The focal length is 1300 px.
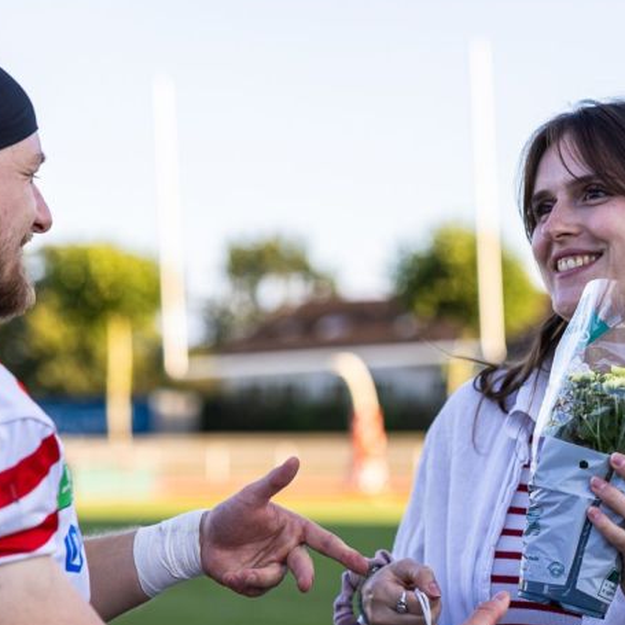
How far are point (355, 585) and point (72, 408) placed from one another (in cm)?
4406

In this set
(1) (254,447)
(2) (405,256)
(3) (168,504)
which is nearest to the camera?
(3) (168,504)

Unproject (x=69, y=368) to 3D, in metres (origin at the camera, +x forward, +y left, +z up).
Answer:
(60.84, 11.25, -2.62)

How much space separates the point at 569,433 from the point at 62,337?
195 feet

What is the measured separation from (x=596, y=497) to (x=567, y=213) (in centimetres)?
86

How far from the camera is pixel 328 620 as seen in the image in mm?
11467

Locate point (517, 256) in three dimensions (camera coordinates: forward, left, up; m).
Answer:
(49.93, -7.87, 2.17)

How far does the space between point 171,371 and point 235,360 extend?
20323mm

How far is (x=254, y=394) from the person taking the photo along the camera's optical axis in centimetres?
4696

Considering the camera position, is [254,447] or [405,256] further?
[405,256]

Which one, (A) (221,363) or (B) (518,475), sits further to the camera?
(A) (221,363)

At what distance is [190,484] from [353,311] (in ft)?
117

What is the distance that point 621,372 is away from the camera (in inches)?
86.4

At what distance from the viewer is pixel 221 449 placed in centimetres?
3632

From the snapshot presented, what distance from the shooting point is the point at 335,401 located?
4423cm

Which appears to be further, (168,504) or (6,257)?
(168,504)

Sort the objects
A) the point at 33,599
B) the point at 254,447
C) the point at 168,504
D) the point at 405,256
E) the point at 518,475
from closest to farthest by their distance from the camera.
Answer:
the point at 33,599 → the point at 518,475 → the point at 168,504 → the point at 254,447 → the point at 405,256

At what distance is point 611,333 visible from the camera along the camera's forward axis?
2.35 m

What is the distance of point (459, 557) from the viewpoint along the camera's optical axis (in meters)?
2.75

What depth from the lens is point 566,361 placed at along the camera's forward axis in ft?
7.45

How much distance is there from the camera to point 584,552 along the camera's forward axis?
210 centimetres

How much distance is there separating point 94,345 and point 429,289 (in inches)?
716

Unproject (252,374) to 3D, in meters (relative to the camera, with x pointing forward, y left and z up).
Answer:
(61.28, 2.83, -2.91)
